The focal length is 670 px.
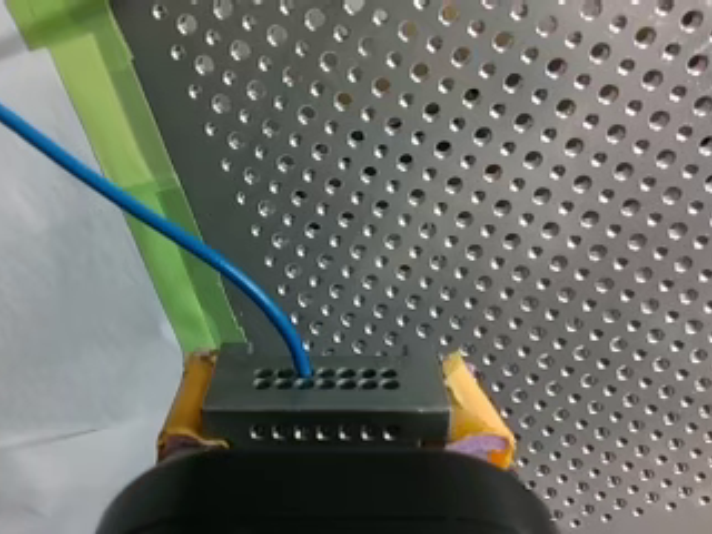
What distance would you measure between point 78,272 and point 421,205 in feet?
0.69

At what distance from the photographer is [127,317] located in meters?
0.41

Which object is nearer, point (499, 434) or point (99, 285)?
point (499, 434)

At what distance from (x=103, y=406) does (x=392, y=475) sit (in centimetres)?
41.5

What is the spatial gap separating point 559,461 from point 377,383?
14.02 inches

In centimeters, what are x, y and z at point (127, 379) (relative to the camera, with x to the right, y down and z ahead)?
(-15.1, 7.5, 43.5)

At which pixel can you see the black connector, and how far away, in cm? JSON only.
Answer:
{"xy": [328, 403], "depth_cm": 10.9}

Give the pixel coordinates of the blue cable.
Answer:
(94, 185)

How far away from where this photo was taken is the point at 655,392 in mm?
405

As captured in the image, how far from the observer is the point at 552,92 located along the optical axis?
1.095 ft

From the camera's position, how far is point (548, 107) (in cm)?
33.7

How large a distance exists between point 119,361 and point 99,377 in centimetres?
2.3

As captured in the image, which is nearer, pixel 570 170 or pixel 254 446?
pixel 254 446

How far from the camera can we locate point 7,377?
0.45 metres

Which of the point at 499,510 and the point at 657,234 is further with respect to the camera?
the point at 657,234

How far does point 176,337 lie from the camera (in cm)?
41.1

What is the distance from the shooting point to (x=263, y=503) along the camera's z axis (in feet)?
0.25

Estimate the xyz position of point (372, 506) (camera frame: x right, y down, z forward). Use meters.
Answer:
(0.002, 0.028, 0.077)

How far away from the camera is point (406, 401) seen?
110 mm
